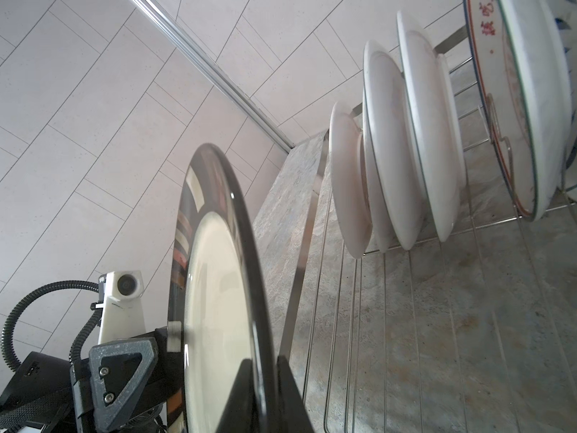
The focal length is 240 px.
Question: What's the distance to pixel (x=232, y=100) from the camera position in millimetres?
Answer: 780 mm

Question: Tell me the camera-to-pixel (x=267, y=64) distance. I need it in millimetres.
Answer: 652 mm

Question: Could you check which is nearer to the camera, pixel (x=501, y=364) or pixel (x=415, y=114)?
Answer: pixel (x=415, y=114)

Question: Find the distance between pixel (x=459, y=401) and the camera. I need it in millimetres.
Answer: 218 mm

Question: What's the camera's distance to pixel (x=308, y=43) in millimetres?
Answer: 569 mm

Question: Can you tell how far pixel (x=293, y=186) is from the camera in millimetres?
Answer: 674 mm

